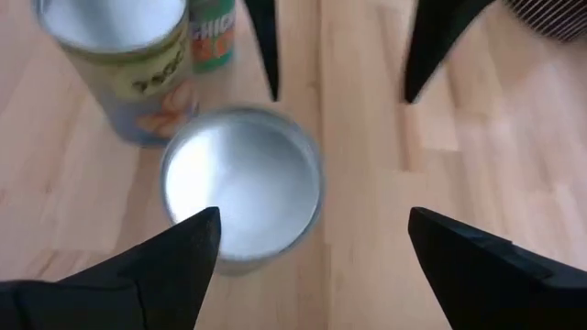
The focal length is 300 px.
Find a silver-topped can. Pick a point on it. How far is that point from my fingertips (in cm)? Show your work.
Where the fingertips would meet: at (320, 218), depth ≈ 10.9 cm
Silver-topped can: at (240, 187), depth ≈ 12.7 cm
Ahead = object depth - fingertip depth = 12.7 - 10.9 = 1.8 cm
Right of the fingertips ≈ -3.2 cm
Down from the fingertips ≈ -1.0 cm
Total distance = √(ahead² + right² + down²) = √(1.8² + (-3.2)² + (-1.0)²) = 3.8 cm
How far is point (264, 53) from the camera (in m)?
0.14
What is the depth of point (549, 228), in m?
0.27
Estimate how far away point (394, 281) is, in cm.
21.9
